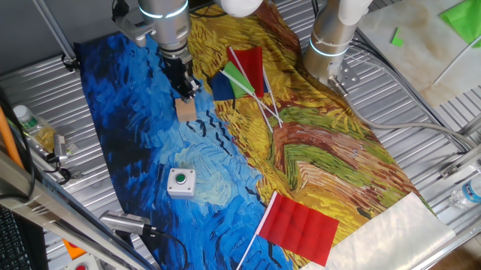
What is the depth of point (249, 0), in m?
0.640
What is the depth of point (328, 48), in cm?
106.0
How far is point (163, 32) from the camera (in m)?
0.727
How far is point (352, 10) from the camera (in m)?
0.917
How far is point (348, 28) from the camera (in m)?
0.990
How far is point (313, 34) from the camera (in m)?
1.084
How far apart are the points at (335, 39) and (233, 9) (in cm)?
48.7
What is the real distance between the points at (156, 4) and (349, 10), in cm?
51.9
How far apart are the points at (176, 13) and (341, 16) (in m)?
0.479
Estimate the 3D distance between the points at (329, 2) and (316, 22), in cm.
9.8
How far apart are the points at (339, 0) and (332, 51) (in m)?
0.195
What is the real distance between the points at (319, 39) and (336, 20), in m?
0.096
